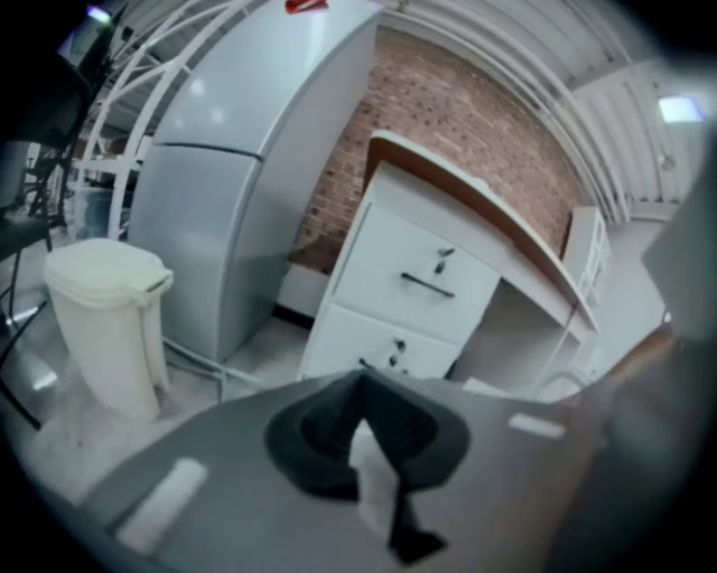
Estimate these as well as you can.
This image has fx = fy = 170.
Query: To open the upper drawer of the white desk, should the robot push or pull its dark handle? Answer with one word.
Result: Pull
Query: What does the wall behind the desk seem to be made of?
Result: The wall seems to be made of reddish-brown brick.
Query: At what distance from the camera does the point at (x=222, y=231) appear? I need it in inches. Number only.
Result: 12.7
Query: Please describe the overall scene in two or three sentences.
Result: This is a wide, distorted view of an indoor space with a tall grey refrigerator-like unit, a pale bin and a white desk with drawers. A patterned wall rises behind the desk, and the ceiling is light with a bright lamp. A grey surface with a dark, angular object on it fills the foreground.
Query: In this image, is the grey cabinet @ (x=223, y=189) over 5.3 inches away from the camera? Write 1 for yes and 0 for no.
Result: 1
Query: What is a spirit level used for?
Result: A spirit level is used to check whether a surface is perfectly horizontal or vertical.
